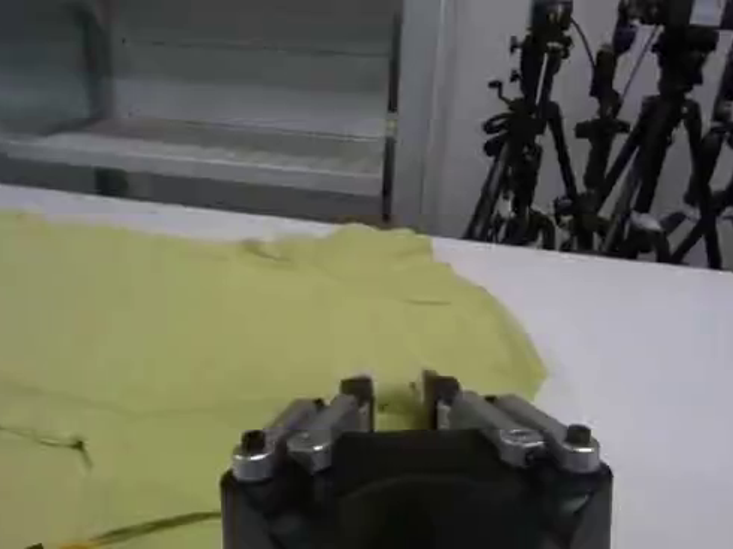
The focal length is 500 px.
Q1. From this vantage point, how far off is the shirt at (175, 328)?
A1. Depth: 34.6 centimeters.

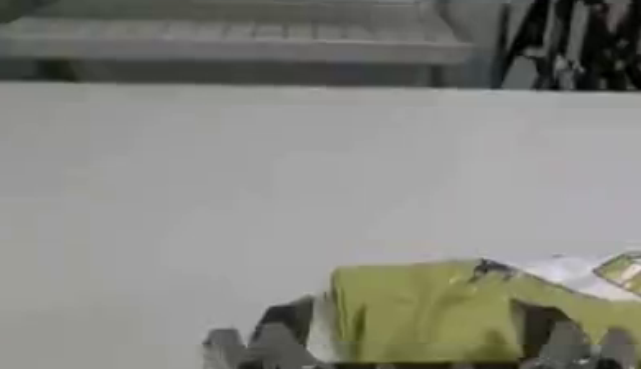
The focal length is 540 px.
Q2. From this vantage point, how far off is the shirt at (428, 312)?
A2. Depth: 26.9 centimeters.

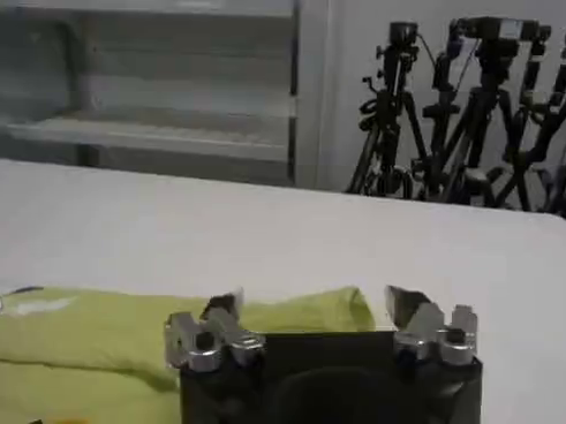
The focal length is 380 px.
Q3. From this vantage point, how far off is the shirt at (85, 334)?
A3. Depth: 31.5 centimeters.

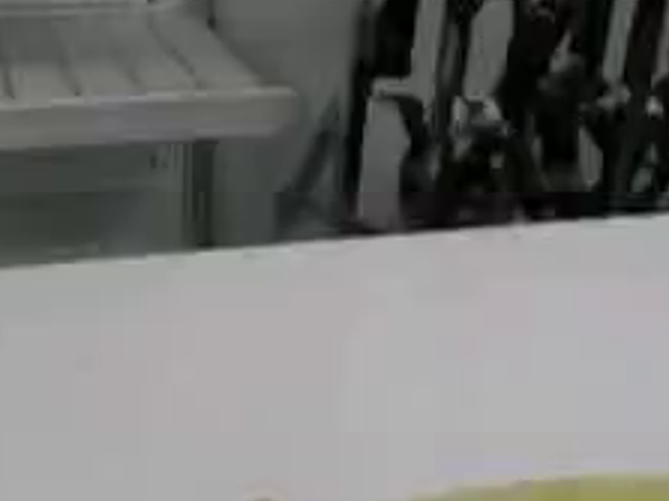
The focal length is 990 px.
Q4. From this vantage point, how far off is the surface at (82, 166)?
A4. Depth: 120.0 centimeters.

